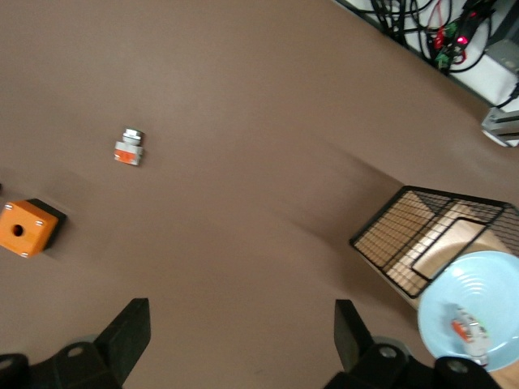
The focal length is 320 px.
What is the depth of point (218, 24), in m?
0.563
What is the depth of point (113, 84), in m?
0.572
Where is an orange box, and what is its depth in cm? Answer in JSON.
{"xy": [29, 222], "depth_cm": 53.7}
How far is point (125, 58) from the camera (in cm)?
56.7
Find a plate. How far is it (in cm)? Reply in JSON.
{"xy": [480, 283], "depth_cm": 45.7}
